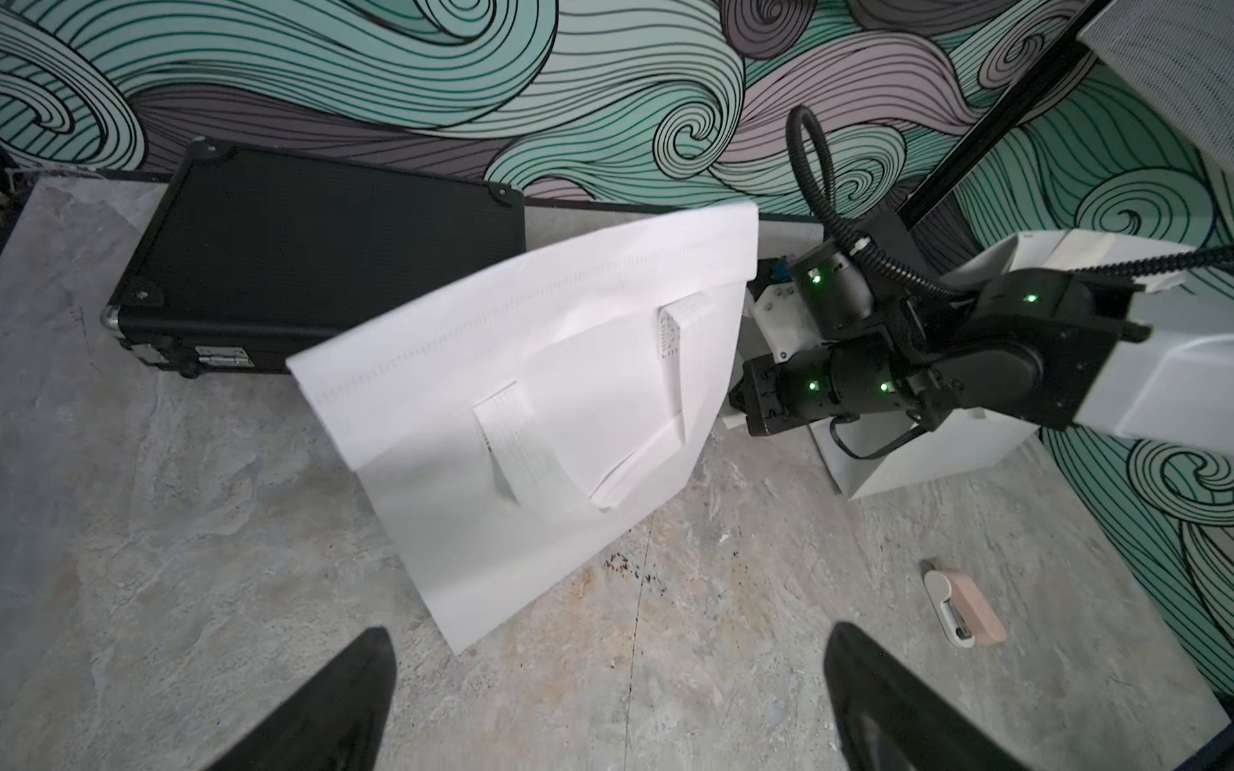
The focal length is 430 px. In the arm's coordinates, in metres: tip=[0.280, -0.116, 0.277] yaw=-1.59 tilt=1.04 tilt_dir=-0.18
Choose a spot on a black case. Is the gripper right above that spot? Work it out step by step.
Black case: at (285, 245)
Going straight down, the gripper lands at: (515, 664)
Gap right in the picture ≈ -0.228 m
Gap up in the picture ≈ 0.287 m
Picture right, in the arm's axes = (cos(yaw), sin(yaw)) = (cos(-1.59), sin(-1.59)) = (-0.019, -1.000)
Picture up, in the arm's axes = (-sin(yaw), cos(yaw)) = (1.000, -0.019)
Move = gap right · picture right + gap up · picture up = -0.228 · (-0.019, -1.000) + 0.287 · (1.000, -0.019) = (0.291, 0.223) m
Goal = tip + move = (0.280, -0.116) + (0.291, 0.223) = (0.571, 0.107) m
Length of the move = √(0.291² + 0.223²) = 0.367 m
Lined up (within 0.02 m)? 0.367 ≥ 0.02, so no
